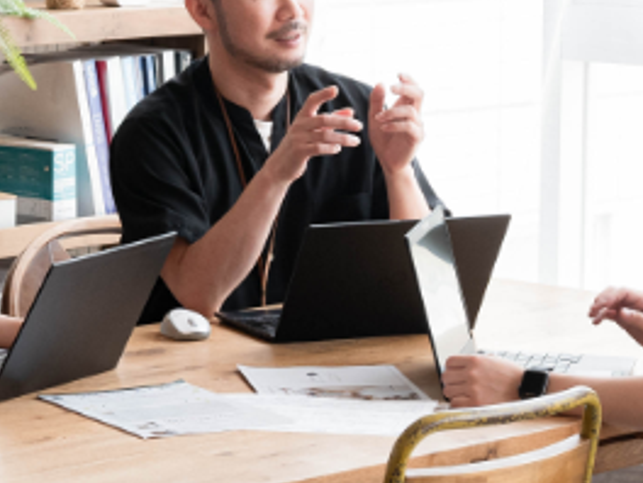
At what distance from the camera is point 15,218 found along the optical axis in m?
3.76

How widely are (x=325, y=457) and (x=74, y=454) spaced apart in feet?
0.90

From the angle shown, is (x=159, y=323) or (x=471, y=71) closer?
(x=159, y=323)

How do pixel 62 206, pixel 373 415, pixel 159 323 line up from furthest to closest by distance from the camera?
1. pixel 62 206
2. pixel 159 323
3. pixel 373 415

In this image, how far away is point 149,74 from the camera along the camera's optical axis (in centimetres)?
389

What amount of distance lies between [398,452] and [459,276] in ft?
2.51

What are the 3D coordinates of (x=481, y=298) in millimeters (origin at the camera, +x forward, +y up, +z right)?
(2912, -82, 228)

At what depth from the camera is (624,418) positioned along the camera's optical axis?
2352 millimetres

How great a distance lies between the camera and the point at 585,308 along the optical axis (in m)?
3.16

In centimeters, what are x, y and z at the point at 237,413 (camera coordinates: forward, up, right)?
(243, -21, -10)

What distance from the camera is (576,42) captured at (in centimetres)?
383

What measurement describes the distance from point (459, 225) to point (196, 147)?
57 centimetres

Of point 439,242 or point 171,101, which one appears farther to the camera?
point 171,101

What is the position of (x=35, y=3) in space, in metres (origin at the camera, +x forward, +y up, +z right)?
(4.45, 0.52, -0.63)

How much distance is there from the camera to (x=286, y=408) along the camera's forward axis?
2.46 meters

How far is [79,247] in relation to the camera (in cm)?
346

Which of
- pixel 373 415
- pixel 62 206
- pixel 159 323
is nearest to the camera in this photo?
pixel 373 415

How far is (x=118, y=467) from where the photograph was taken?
2.17 metres

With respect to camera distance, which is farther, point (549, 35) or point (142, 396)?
point (549, 35)

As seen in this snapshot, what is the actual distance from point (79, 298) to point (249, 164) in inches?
31.7

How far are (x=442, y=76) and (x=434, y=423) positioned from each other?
78.7 inches

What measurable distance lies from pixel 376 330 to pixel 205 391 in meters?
0.40

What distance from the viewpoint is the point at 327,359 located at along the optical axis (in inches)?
109
